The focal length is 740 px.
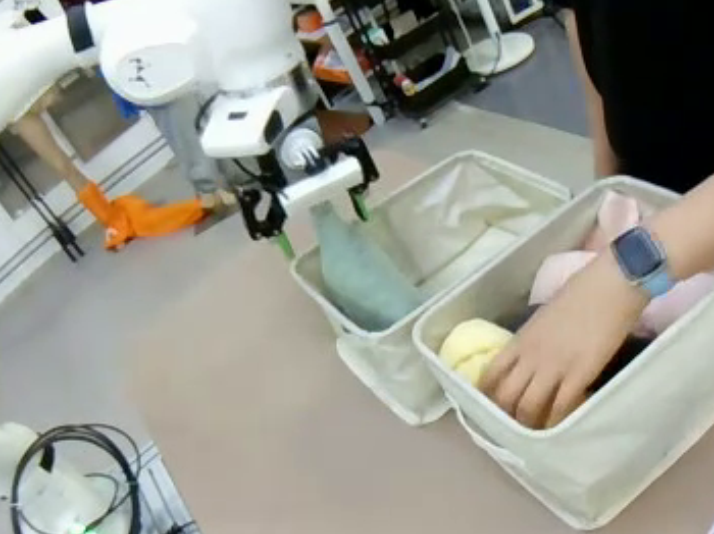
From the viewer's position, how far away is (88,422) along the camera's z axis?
2.798 meters

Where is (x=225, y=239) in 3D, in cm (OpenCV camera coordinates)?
(-60.9, -13.3, 340.1)

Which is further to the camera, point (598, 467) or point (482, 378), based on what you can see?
point (482, 378)

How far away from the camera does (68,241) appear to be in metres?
4.174

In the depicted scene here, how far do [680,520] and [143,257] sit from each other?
343.0cm

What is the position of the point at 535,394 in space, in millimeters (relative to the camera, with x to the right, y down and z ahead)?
(143, 102, 580)

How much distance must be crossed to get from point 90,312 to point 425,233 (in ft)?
9.782

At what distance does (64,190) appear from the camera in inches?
169.15

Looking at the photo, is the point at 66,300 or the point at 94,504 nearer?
the point at 94,504

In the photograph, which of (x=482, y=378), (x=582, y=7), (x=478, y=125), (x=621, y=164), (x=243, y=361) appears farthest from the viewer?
(x=478, y=125)

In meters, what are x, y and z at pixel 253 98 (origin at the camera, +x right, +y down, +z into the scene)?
(-0.096, -0.154, 0.666)

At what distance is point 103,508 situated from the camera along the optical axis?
1062mm

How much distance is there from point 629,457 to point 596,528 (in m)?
0.078

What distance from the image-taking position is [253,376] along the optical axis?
38.61 inches

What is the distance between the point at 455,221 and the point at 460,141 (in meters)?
2.218

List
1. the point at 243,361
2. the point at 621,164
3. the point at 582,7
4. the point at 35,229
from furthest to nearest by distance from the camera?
the point at 35,229
the point at 243,361
the point at 621,164
the point at 582,7

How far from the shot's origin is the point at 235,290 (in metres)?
1.173

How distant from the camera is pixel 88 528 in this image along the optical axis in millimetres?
1023

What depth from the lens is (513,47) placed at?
346.5cm

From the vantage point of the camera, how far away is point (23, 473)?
949 millimetres

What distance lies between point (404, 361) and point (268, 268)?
49.5 centimetres

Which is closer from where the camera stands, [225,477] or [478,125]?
[225,477]

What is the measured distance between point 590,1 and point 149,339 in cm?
85.3
